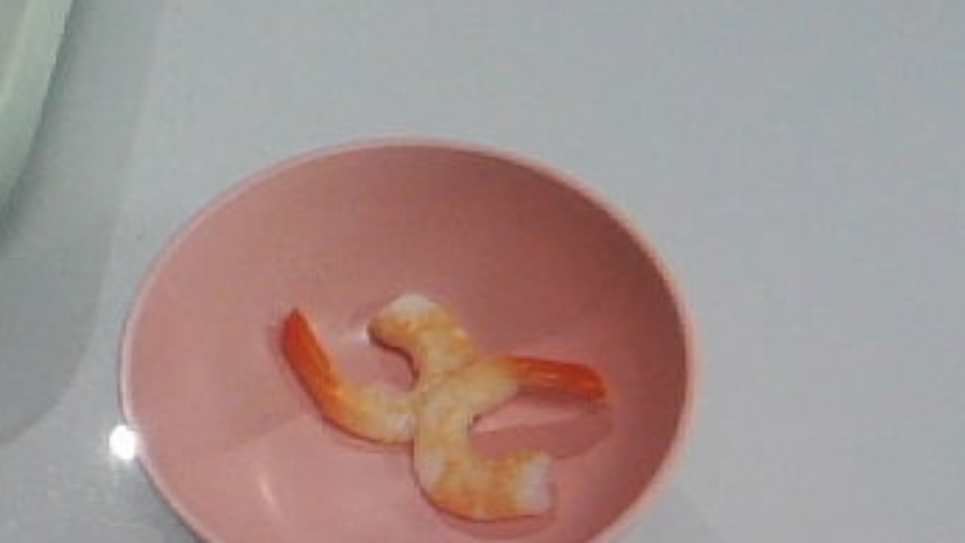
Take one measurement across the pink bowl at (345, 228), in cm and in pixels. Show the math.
Physical span ~ 13.1 cm
Opposite edges: (124, 375), (692, 375)
Span in the image = 692 - 124 = 568 px
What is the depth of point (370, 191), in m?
0.36
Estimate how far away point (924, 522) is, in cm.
35.9
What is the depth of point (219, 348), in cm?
35.9
